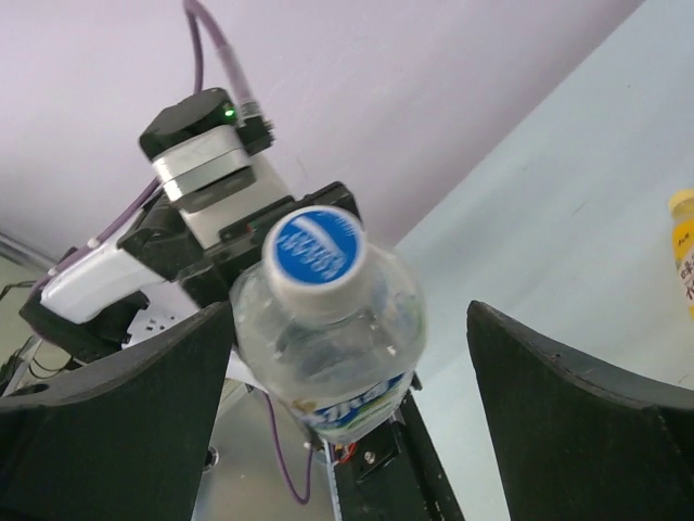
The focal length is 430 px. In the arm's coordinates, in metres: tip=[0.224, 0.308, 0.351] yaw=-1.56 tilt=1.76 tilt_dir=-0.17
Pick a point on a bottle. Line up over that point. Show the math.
Bottle: at (329, 309)
Where the gripper would land: (348, 311)
Gap right in the picture ~ 0.002 m
Gap up in the picture ~ -0.009 m
Picture right, in the arm's axes = (cos(yaw), sin(yaw)) = (cos(-1.56), sin(-1.56)) = (0.011, -1.000)
Picture up, in the arm's axes = (-sin(yaw), cos(yaw)) = (1.000, 0.011)
Move = gap right * picture right + gap up * picture up = 0.002 * (0.011, -1.000) + (-0.009) * (1.000, 0.011) = (-0.009, -0.002) m
New position = tip + move = (0.224, 0.308) + (-0.009, -0.002) = (0.215, 0.306) m
Distance to move = sqrt((-0.009)**2 + (-0.002)**2) = 0.009 m
Lined up to begin with (within 0.02 m)? 0.009 < 0.02, so yes
